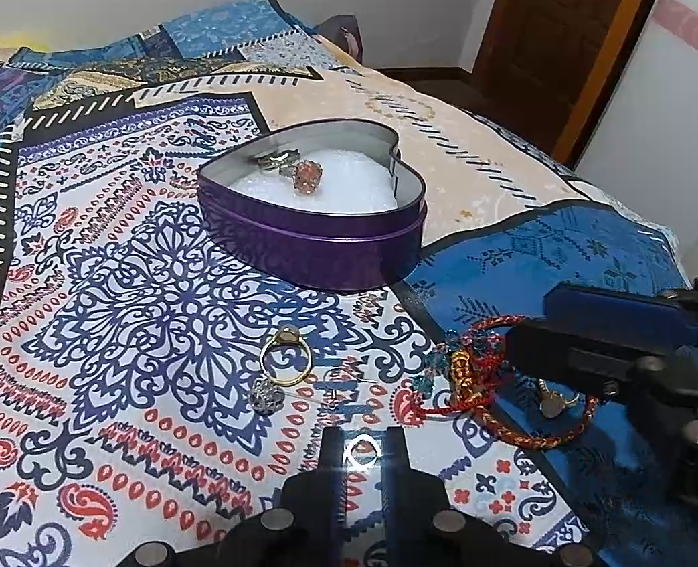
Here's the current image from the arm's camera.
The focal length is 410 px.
depth of point <184, 112> (cm) = 24.4
true distance point <315, 421> to point <184, 112> (cm) = 22.2
depth at point <336, 355> (cm) = 14.5
nearer to lens (point <597, 278> / point <273, 460>) = point <273, 460>
camera depth of point <288, 223> (cm) = 15.1
point <538, 187> depth (cm) = 23.3
